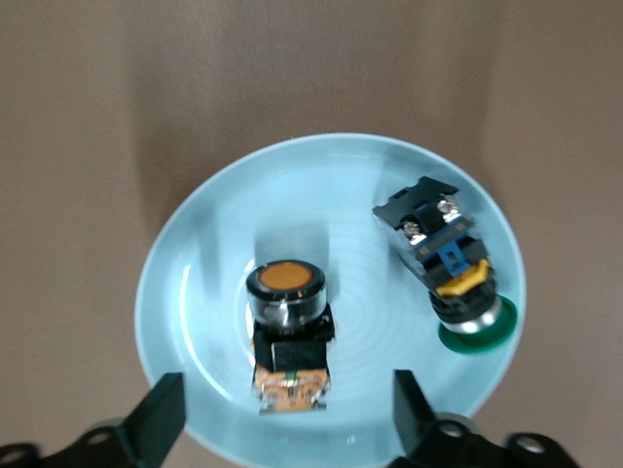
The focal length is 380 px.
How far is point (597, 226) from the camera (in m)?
0.196
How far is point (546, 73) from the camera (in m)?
0.167
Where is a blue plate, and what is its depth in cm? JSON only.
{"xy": [297, 199], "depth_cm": 17.4}
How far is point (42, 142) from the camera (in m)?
0.159
